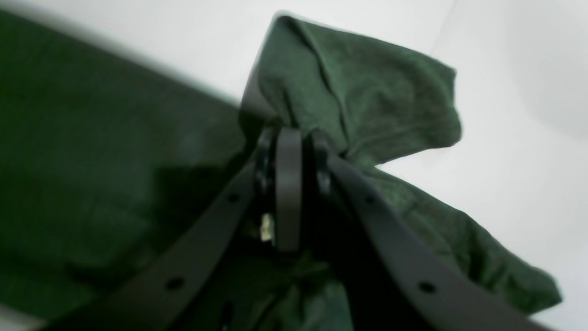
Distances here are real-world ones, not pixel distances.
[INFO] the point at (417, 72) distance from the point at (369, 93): 3.2 centimetres.
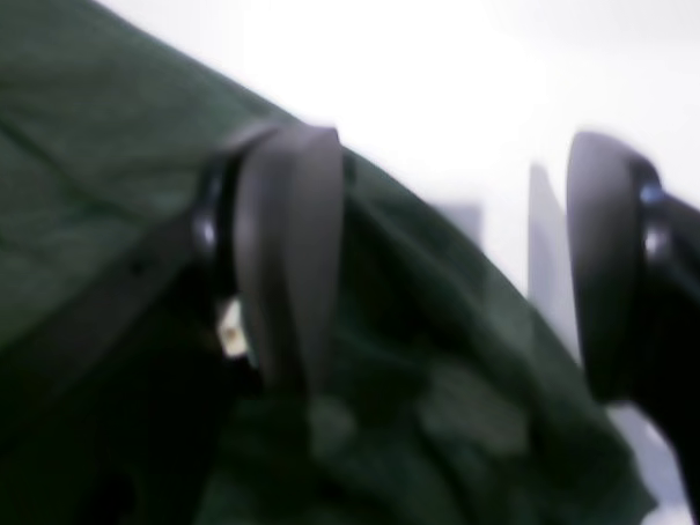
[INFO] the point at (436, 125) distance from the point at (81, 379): 10.1 centimetres.
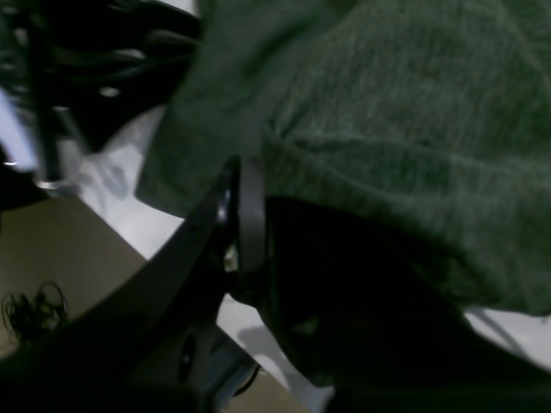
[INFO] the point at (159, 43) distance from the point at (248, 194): 17.2 centimetres.
